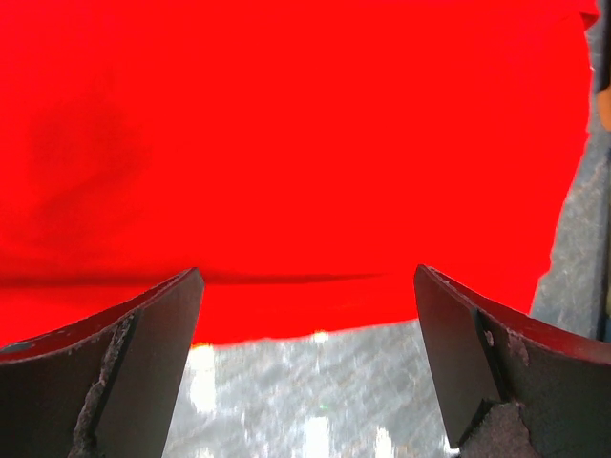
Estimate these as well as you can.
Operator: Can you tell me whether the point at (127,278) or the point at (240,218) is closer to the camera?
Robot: the point at (127,278)
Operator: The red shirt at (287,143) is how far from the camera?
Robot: 23.2 cm
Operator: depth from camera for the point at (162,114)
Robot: 19.1 cm
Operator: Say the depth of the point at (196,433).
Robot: 22.2 cm
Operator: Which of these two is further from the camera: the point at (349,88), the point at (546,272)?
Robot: the point at (546,272)
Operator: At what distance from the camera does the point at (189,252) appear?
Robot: 20.5 cm
